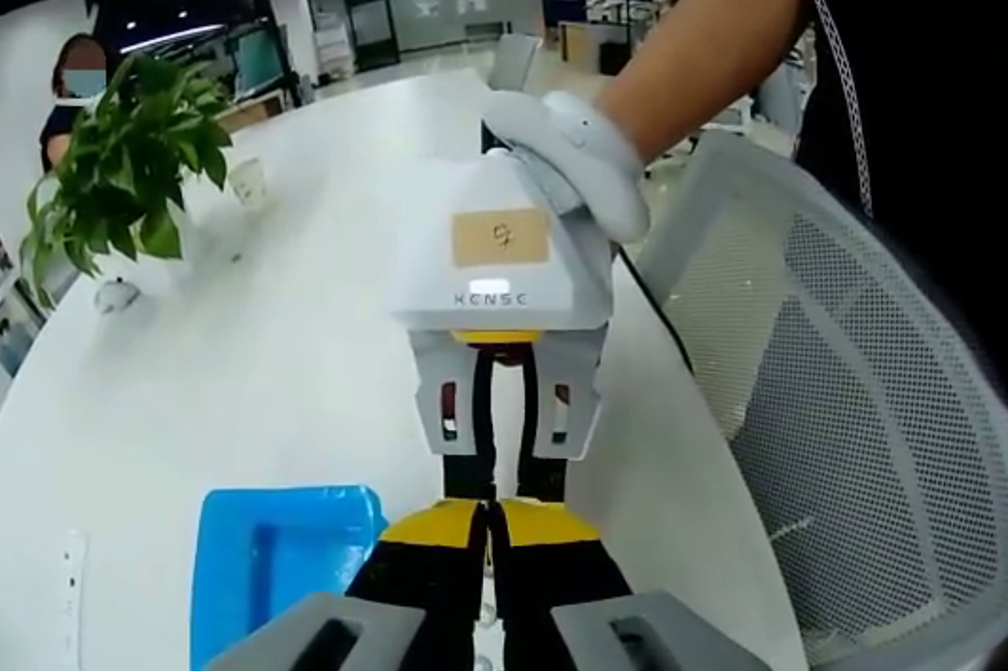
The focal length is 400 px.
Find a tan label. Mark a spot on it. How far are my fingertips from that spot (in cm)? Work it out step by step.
Where the fingertips would meet: pixel (498, 508), depth ≈ 11.6 cm
Tan label: pixel (487, 237), depth ≈ 10.3 cm
Forward = object depth - fingertip depth = 10.3 - 11.6 = -1.3 cm
Right of the fingertips ≈ -0.3 cm
Down from the fingertips ≈ -8.0 cm
Distance = √(forward² + right² + down²) = √((-1.3)² + (-0.3)² + (-8.0)²) = 8.1 cm
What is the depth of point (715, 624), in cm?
15.2
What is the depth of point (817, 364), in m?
0.216
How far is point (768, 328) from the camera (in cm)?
26.2
